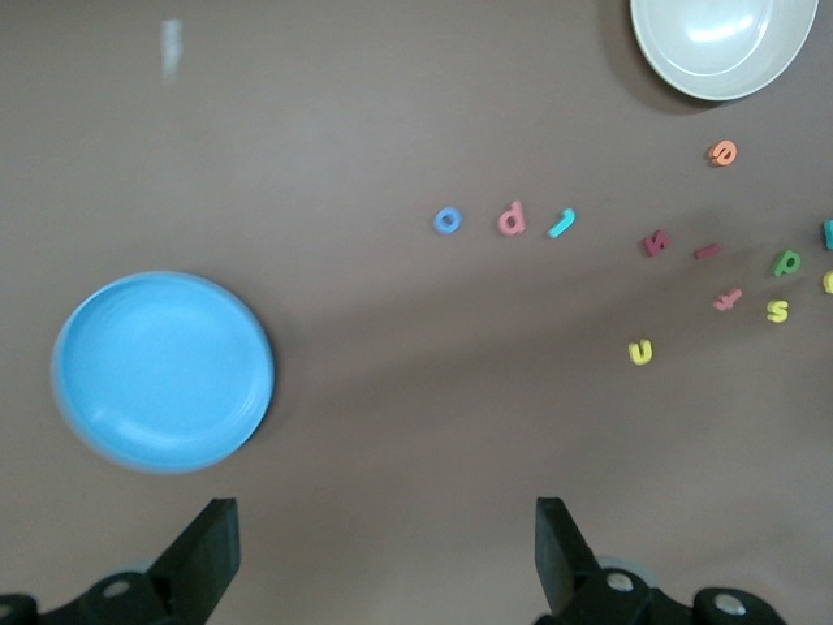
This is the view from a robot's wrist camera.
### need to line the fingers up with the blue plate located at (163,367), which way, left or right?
My answer: left.

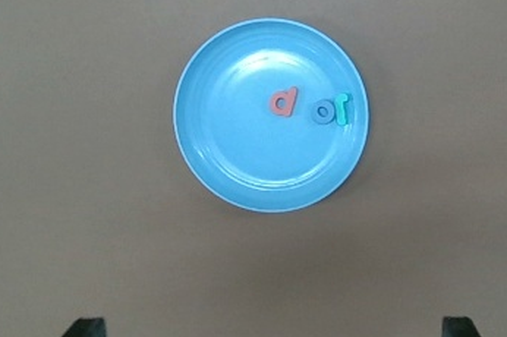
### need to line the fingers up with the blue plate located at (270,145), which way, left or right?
My answer: left.

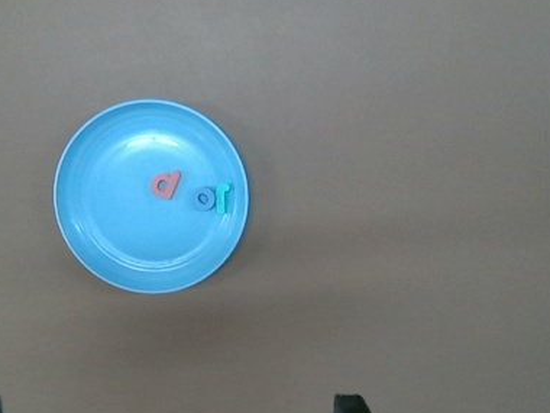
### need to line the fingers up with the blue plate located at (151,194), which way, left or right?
My answer: left.

